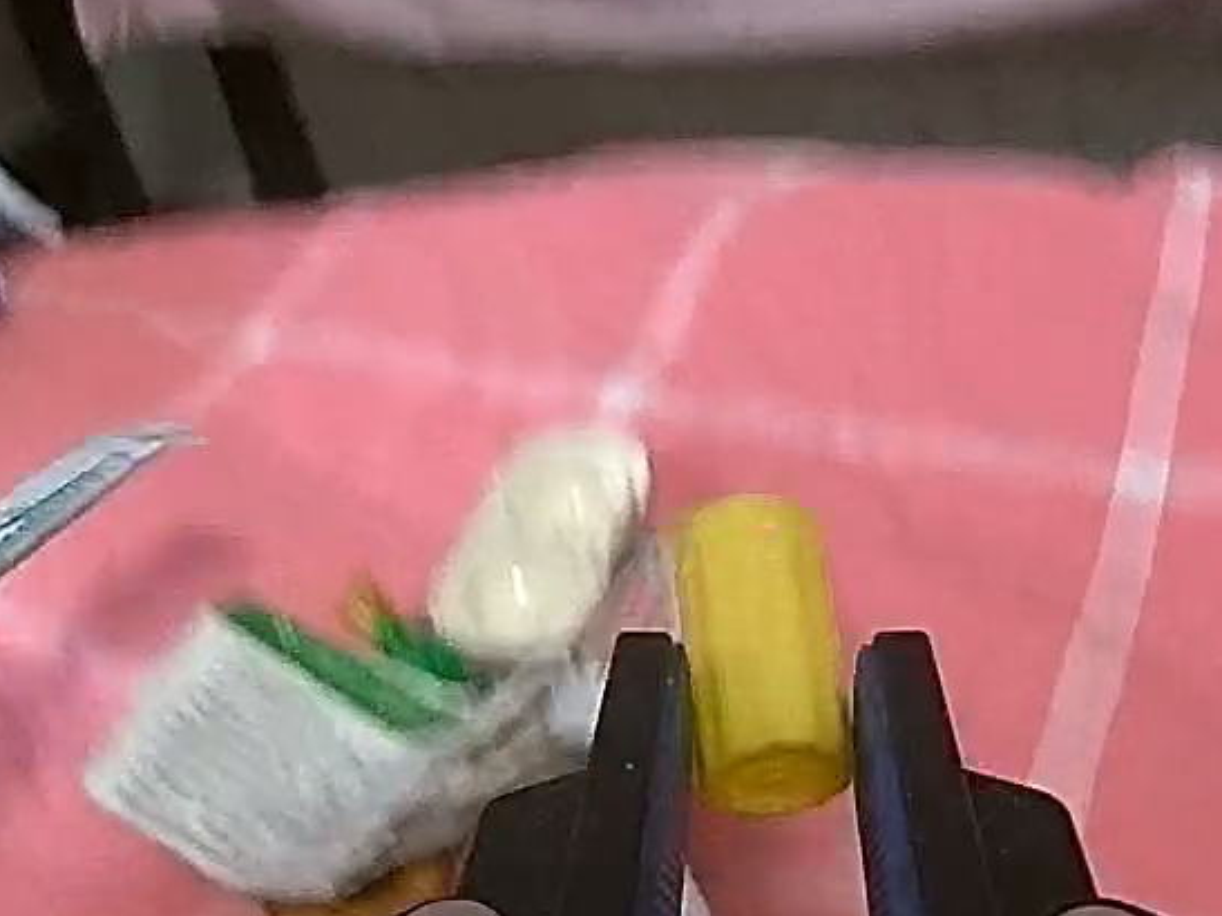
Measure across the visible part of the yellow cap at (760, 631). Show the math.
Real size ≈ 3.2 cm
Edge pixels: (744, 497), (783, 819)
Size in pixels = √((783 - 744)² + (819 - 497)²) = 324 px
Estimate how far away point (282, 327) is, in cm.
32.4
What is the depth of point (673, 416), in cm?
27.4
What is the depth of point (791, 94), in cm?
122.0
